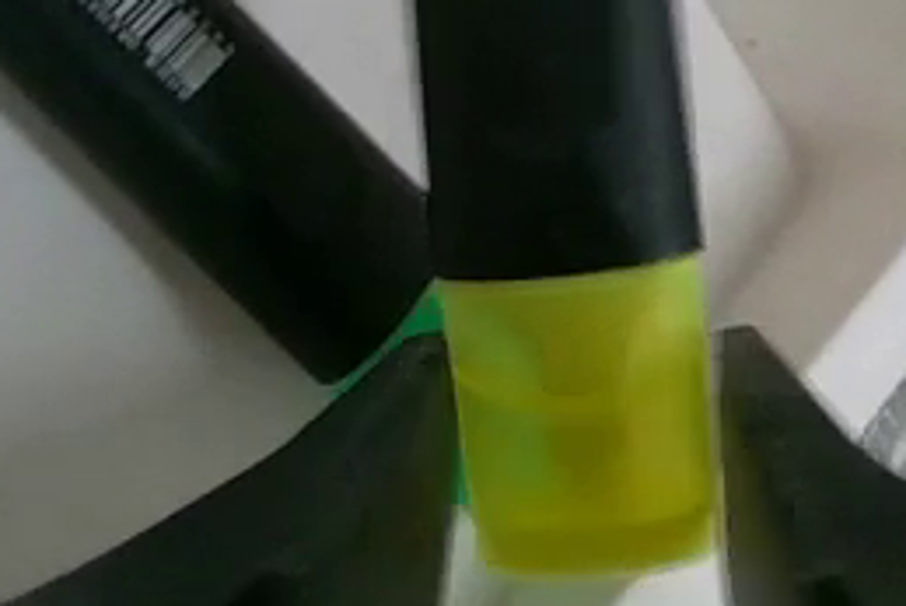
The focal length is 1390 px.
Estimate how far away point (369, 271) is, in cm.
16.2
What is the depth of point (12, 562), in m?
0.139
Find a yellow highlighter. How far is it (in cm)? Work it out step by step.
Pixel: (568, 236)
Edge pixels: (423, 53), (673, 24)
Span in pixels = √((673 − 423)² + (53 − 24)²) = 252 px
Physical span ≈ 2.4 cm
Distance from the camera = focal length × physical span ÷ span in pixels = 1390 × 2.4 ÷ 252 = 13.2 cm
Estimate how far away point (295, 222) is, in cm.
15.7
